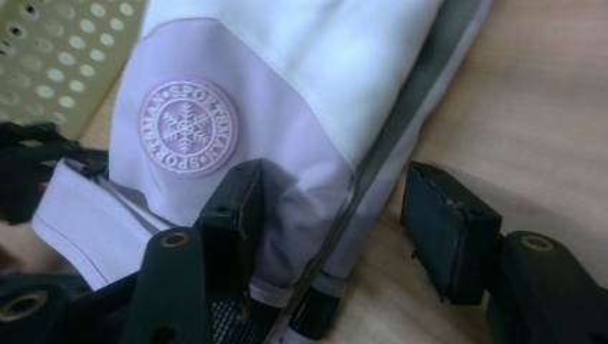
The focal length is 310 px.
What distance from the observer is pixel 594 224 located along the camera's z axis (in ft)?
0.302

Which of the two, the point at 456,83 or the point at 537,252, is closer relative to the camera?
the point at 537,252

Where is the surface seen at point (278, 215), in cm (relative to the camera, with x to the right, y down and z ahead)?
(-0.8, 1.4, 10.0)

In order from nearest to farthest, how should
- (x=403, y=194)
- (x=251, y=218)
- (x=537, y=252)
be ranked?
(x=537, y=252) → (x=251, y=218) → (x=403, y=194)

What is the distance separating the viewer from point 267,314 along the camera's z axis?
0.304 ft

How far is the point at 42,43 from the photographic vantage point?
0.223 meters

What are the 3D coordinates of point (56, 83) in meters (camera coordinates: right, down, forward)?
(-0.190, -0.068, 0.238)

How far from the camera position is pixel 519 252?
62 mm

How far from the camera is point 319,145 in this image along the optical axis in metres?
0.097

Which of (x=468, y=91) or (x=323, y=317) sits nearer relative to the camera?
(x=323, y=317)

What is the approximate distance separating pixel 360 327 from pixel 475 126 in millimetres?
85

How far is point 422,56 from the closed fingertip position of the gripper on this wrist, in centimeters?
6.2

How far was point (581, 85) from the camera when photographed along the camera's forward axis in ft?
0.341

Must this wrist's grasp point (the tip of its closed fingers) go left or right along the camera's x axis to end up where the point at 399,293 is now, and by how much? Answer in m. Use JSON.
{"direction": "right", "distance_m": 0.025}

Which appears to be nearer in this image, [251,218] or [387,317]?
[251,218]

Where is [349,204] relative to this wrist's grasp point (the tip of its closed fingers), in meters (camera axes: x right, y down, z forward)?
(0.005, 0.004, -0.015)

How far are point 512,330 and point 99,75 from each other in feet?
1.016

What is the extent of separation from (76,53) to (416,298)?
0.943ft

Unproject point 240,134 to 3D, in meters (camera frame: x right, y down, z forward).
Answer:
(-0.021, -0.012, 0.101)

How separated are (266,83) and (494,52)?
9.2 cm

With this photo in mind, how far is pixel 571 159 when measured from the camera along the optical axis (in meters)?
0.098

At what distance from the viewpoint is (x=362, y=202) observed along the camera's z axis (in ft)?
0.314

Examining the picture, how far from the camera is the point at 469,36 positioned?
115 millimetres

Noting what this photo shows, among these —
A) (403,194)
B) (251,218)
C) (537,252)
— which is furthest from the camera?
(403,194)

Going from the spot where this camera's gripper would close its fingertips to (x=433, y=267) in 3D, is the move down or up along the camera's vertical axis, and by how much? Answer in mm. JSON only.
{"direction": "down", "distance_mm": 18}

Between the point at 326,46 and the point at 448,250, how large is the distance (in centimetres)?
6.6

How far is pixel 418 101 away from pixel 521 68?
4.1 centimetres
